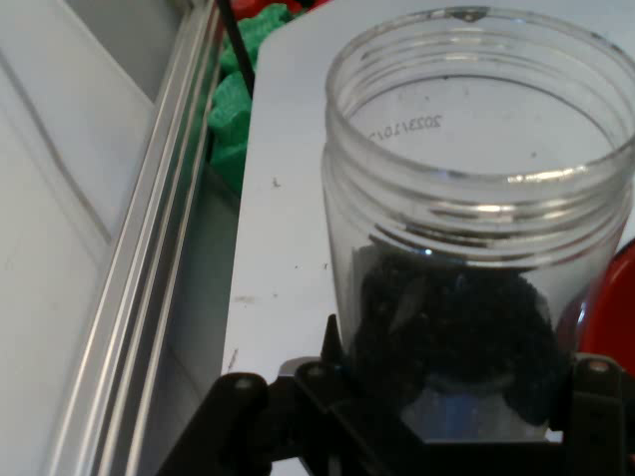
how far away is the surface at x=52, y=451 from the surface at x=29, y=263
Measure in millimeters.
187 mm
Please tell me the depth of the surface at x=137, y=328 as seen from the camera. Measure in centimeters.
57.9 cm
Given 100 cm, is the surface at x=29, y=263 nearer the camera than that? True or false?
true
